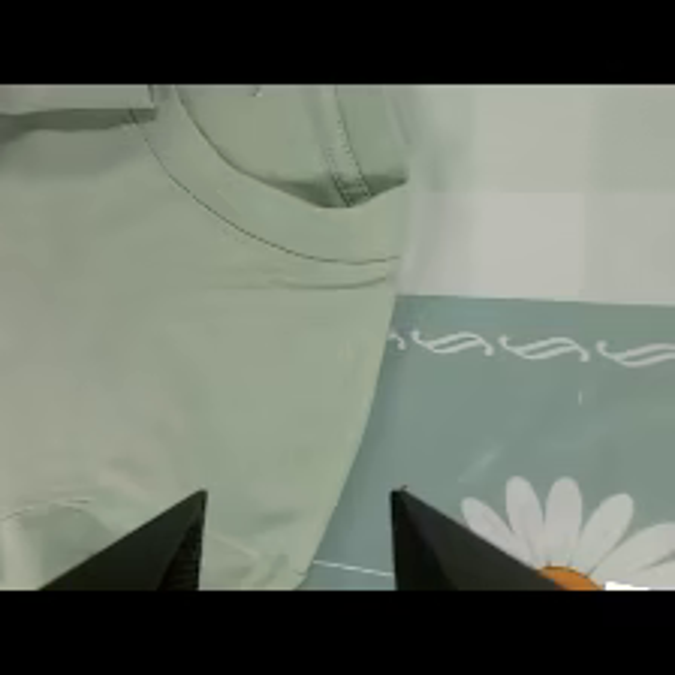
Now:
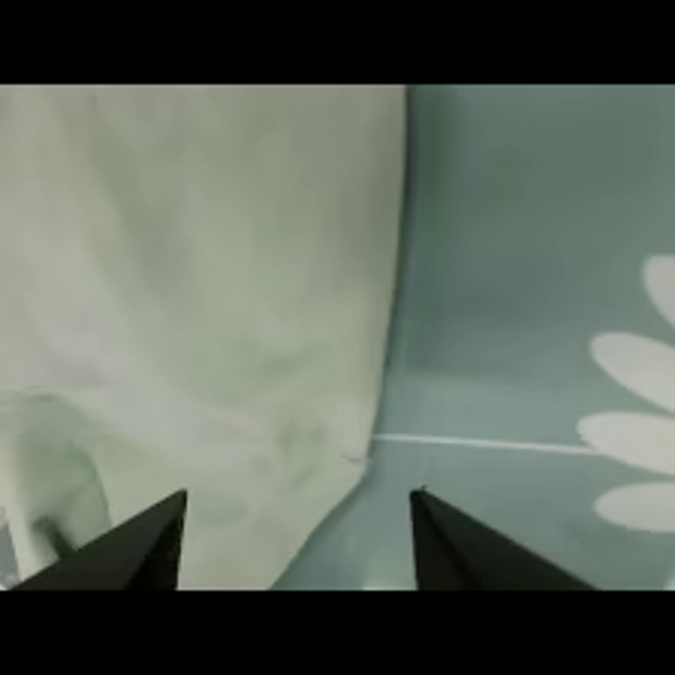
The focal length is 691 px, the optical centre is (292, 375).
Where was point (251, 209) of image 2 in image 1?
[263, 420]
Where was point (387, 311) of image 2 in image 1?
[333, 489]
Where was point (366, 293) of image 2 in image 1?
[323, 478]
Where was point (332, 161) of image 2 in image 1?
[319, 408]
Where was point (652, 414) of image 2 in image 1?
hidden
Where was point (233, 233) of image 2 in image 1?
[248, 430]
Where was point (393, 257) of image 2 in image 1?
[343, 462]
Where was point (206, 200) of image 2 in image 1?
[235, 409]
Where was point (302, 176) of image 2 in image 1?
[300, 411]
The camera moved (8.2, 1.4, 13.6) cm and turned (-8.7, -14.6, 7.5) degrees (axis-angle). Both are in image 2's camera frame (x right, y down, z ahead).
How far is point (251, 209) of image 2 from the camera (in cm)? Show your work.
Same point in image 1: (263, 420)
Lens distortion: small
With the camera's turn undone = (263, 420) rotated by (8.7, 14.6, -7.5) degrees = (441, 306)
Disparity in x = 441 − 251 = 190 px
Pixels from centre = 441 − 292 = 149 px
Depth = (focal length × move right − pixels from centre × move ahead) / disparity = (691 × 8.2 − 149 × 13.6) / 190 = (5666.2 − 2026.4) / 190 = 3639.8 / 190 = 19.2 cm
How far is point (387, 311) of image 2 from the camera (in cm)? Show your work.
Same point in image 1: (333, 489)
Lens distortion: small
With the camera's turn undone = (333, 489) rotated by (8.7, 14.6, -7.5) degrees = (523, 367)
Disparity in x = 523 − 387 = 136 px
Pixels from centre = 523 − 292 = 231 px
Depth = (focal length × move right − pixels from centre × move ahead) / disparity = (691 × 8.2 − 231 × 13.6) / 136 = (5666.2 − 3141.6) / 136 = 2524.6 / 136 = 18.6 cm
